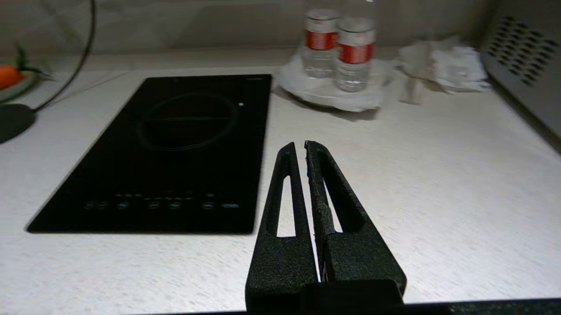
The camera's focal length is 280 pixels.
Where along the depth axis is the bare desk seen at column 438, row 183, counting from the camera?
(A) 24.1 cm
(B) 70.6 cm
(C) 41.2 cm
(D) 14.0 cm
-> (C)
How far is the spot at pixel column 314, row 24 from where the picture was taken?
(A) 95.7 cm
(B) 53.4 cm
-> (B)
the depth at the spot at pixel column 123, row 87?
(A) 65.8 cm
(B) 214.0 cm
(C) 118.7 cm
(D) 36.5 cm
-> (A)
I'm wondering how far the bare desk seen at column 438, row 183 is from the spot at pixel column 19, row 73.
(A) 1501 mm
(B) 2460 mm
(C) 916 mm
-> (C)
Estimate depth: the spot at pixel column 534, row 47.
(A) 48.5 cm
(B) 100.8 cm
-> (A)
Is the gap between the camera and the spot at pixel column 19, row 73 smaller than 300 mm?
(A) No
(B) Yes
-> (A)
